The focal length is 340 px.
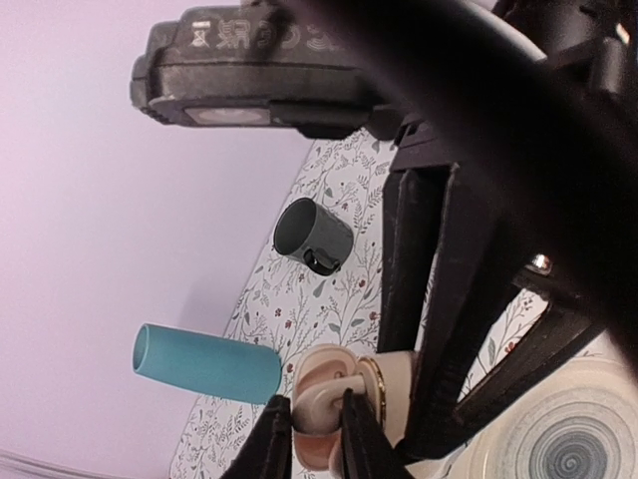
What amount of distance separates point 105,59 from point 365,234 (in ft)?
1.74

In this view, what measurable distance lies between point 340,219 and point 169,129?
13.47 inches

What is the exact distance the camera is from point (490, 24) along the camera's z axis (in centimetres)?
5.3

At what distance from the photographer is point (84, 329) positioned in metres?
0.51

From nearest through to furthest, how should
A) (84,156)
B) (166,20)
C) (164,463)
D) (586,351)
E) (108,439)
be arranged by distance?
(586,351), (84,156), (166,20), (108,439), (164,463)

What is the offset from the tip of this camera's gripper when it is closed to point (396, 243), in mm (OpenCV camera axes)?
(24, -49, 8)

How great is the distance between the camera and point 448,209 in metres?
0.07

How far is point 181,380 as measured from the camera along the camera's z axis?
0.40 m

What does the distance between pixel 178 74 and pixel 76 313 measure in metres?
0.62

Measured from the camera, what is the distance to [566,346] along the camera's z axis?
72mm

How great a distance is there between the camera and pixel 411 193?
98mm

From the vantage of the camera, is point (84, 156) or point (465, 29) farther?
point (84, 156)

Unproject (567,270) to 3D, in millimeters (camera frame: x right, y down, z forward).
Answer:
(56, 8, 62)

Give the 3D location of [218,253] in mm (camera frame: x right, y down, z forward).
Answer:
(-190, 37, 643)

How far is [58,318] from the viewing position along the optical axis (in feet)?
1.56

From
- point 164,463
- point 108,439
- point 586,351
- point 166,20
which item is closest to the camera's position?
point 586,351

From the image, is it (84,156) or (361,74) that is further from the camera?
(84,156)

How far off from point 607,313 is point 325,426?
8.3 cm

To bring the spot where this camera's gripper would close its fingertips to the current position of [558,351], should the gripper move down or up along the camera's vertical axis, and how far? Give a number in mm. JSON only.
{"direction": "up", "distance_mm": 20}

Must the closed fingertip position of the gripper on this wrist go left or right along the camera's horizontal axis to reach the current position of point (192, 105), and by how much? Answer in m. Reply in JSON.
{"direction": "left", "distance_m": 0.026}

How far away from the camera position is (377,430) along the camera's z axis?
2.80 inches

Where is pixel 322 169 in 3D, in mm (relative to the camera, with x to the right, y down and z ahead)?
(12, -127, 651)

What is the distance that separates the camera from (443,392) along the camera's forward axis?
0.241 feet

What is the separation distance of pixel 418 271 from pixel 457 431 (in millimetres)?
49

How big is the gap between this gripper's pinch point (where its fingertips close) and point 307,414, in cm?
1.1

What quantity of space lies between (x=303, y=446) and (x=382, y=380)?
4.5cm
